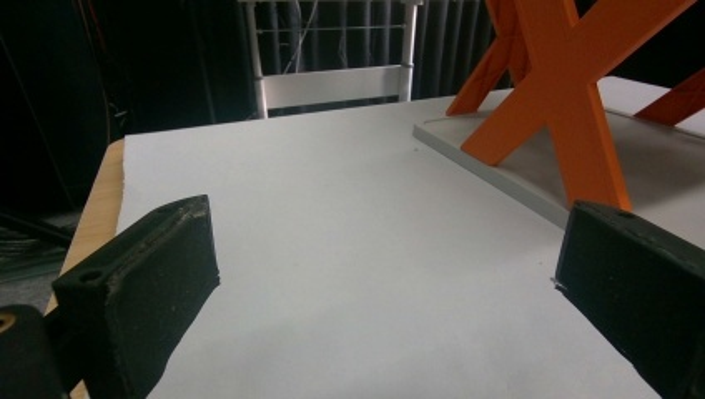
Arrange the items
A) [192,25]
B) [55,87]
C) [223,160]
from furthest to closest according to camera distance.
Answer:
[192,25] → [55,87] → [223,160]

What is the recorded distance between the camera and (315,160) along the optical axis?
31.3 cm

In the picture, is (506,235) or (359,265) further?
(506,235)

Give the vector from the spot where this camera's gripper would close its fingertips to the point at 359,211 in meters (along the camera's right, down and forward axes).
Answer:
(-0.005, 0.001, 0.128)

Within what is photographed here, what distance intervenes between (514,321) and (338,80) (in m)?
1.76

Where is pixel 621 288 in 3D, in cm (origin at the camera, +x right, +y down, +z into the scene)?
(5.6, 1.9, 7.5)

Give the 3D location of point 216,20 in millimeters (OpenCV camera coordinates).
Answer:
(-612, -810, 1620)

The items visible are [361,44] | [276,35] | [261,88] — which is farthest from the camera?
[361,44]

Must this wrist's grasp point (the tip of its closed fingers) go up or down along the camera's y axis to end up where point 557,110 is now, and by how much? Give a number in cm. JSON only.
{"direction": "up", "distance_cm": 6.0}

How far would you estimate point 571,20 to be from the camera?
0.19 m

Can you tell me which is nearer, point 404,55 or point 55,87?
point 55,87

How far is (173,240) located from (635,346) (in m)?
0.10

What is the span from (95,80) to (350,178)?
137.8 centimetres

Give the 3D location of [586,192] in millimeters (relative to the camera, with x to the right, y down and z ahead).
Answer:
(135, -5, 207)

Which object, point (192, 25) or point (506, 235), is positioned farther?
point (192, 25)

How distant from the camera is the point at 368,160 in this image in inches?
12.31

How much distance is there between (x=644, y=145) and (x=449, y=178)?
0.19m

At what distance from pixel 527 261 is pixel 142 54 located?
178.2cm

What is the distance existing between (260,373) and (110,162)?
31.5cm

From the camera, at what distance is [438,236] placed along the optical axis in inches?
8.55

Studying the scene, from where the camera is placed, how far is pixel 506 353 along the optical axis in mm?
148

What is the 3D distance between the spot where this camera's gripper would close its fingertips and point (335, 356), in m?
0.07

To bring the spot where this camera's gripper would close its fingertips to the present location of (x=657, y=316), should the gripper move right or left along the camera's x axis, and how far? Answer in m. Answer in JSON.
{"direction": "right", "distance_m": 0.048}

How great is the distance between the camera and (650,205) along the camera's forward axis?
0.24 m

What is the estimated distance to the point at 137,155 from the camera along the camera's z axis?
0.32m

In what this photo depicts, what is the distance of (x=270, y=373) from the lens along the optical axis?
0.14 metres

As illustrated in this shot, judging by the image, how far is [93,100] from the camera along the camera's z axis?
1271 mm
